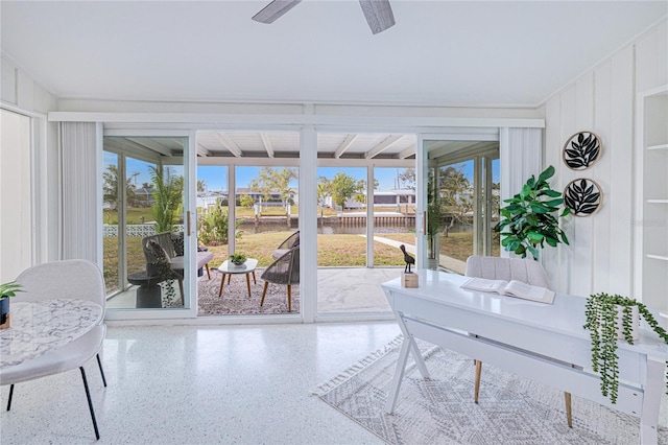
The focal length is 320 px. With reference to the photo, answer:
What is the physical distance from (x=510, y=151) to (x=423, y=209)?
108 cm

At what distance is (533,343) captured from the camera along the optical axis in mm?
1414

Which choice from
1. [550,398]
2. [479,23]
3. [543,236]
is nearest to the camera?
[550,398]

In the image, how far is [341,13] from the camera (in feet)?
7.59

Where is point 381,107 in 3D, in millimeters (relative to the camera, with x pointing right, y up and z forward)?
(503, 1222, 3379)

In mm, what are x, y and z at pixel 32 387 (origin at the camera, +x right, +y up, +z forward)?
(-2049, -1119, 2170)

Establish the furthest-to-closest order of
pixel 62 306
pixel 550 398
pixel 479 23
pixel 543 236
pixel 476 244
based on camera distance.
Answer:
pixel 476 244 → pixel 543 236 → pixel 479 23 → pixel 550 398 → pixel 62 306

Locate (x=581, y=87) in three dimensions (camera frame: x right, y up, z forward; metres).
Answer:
(2.24, 1.22, 2.88)

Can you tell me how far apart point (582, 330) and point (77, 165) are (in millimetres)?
4132

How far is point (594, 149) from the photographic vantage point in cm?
276

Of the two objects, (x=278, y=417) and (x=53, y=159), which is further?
(x=53, y=159)

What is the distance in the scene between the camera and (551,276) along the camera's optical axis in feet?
10.9

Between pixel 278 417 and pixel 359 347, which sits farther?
pixel 359 347

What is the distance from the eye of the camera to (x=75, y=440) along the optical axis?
1.69 metres

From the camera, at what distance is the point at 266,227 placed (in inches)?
240

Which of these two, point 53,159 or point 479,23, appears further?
point 53,159

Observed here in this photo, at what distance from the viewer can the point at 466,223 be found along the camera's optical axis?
356 cm

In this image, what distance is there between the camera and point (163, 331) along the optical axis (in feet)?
10.4

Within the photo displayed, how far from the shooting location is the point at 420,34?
8.22 feet

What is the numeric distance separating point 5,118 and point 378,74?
11.6 ft

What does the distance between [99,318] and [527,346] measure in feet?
6.81

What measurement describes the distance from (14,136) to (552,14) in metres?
4.69

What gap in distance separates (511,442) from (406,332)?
73 cm
